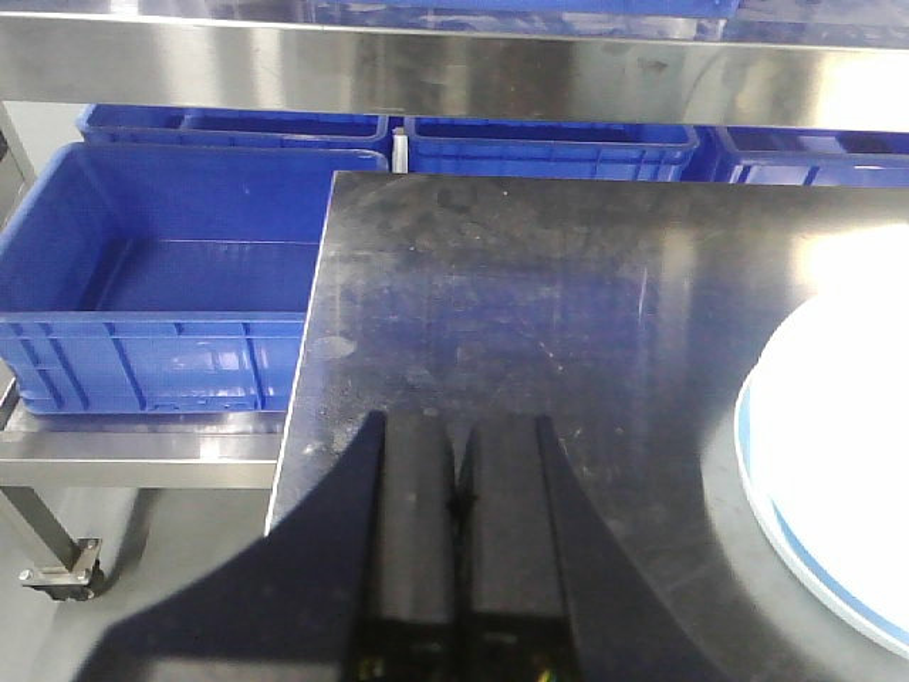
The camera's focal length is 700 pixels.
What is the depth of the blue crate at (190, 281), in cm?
90.8
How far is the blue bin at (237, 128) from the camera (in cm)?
92.2
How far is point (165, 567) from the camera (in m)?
1.168
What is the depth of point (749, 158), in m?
0.822
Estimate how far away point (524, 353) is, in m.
0.382
